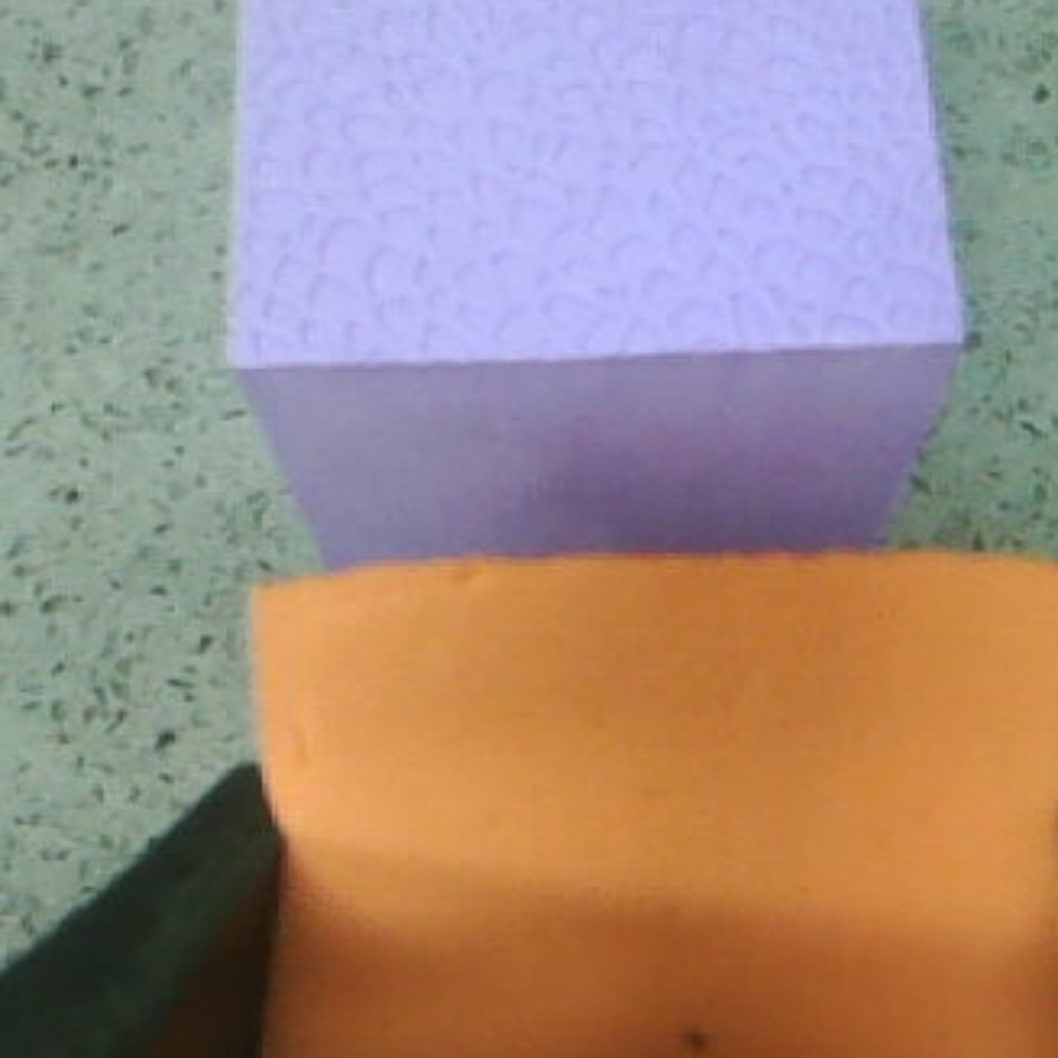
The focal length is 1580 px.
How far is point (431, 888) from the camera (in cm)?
10.3
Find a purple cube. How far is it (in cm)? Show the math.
Location: (596, 260)
Edge pixels: (237, 182), (939, 182)
Apparent size = 939 - 237 = 702 px
Actual size ≈ 5.9 cm
Depth = focal length * actual size / apparent size = 1580 * 5.9 / 702 = 13.3 cm
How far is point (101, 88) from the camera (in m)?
0.209
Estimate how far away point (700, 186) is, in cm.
13.5
